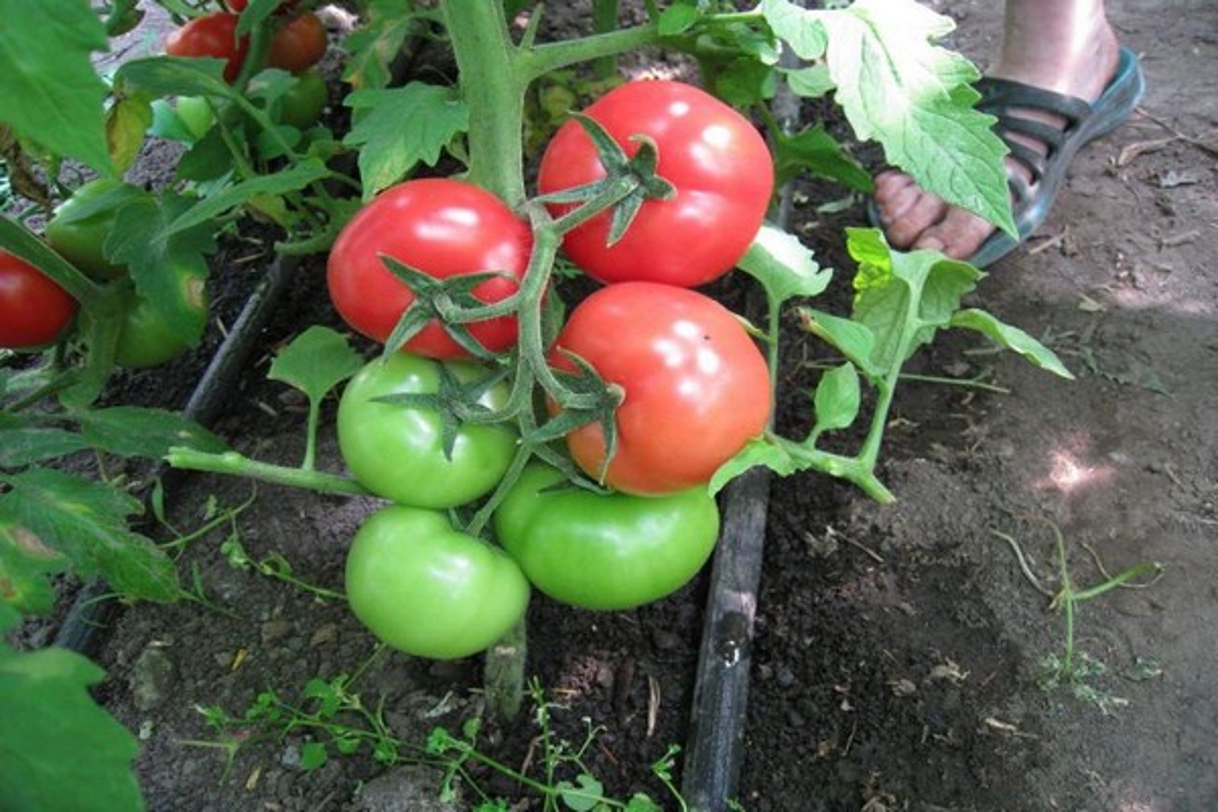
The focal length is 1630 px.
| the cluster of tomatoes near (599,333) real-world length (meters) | 0.22 |
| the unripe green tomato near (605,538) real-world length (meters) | 0.08 |
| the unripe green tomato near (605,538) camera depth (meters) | 0.58 |
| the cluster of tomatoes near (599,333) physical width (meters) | 0.15 |
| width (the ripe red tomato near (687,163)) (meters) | 0.08 |
